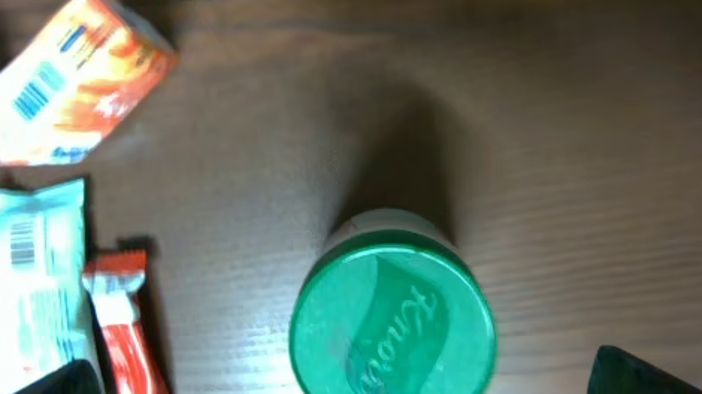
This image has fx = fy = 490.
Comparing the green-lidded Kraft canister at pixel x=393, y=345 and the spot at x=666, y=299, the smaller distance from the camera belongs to the green-lidded Kraft canister at pixel x=393, y=345.
